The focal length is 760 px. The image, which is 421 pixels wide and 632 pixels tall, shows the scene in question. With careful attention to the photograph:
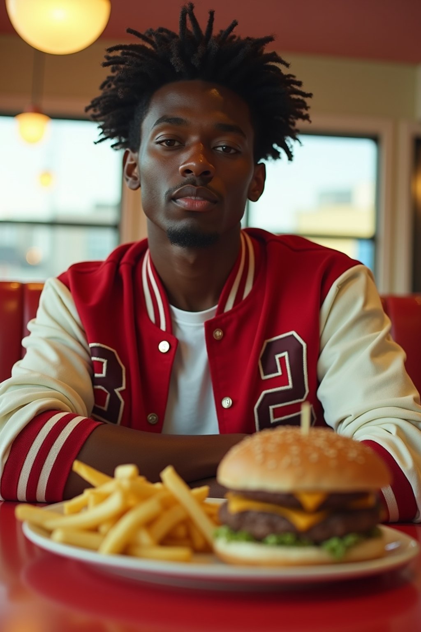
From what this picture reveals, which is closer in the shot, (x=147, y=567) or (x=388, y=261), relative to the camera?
(x=147, y=567)

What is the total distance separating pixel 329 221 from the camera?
21.9ft

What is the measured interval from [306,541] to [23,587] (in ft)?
0.87

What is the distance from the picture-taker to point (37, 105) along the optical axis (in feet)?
19.2

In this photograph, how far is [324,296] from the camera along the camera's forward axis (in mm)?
1735

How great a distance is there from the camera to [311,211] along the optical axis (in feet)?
21.7

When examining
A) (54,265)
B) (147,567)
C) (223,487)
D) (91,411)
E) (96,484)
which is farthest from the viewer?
(54,265)

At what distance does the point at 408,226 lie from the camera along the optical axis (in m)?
6.67

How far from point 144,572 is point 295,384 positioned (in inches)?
40.7

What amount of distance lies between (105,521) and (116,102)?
1456 millimetres

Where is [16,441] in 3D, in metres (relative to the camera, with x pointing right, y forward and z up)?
(-0.34, 1.32, -0.22)

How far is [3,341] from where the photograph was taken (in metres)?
2.06

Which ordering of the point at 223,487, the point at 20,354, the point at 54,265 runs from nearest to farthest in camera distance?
the point at 223,487
the point at 20,354
the point at 54,265

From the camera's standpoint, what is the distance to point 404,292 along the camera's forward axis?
6645 millimetres

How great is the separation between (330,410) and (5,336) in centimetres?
95

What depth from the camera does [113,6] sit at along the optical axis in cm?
552

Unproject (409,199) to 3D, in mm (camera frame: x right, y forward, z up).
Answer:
(1740, 6691, 1020)

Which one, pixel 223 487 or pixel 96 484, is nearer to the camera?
pixel 96 484

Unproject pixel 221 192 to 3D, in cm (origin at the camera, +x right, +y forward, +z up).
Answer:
(2, 171, 28)

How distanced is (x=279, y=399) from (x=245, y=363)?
0.11 m

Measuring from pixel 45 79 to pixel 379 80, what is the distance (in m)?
2.85

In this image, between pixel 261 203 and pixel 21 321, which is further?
pixel 261 203

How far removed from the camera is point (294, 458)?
0.71 metres
